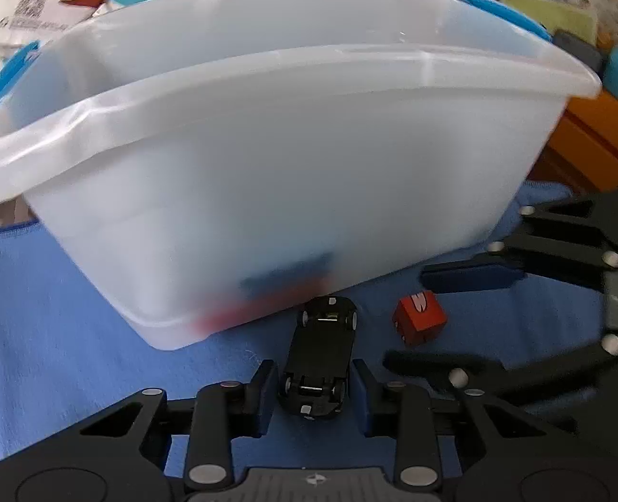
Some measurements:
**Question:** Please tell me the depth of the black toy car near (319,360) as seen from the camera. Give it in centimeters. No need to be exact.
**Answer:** About 15 centimeters

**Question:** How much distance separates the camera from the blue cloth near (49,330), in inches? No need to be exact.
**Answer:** About 7 inches

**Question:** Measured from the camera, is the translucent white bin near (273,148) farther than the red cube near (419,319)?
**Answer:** No

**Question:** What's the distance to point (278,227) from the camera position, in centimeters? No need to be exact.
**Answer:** About 13 centimeters

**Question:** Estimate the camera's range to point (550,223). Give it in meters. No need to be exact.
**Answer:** About 0.14 meters

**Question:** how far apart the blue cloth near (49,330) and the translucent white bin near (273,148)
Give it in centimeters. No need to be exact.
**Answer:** About 18 centimeters

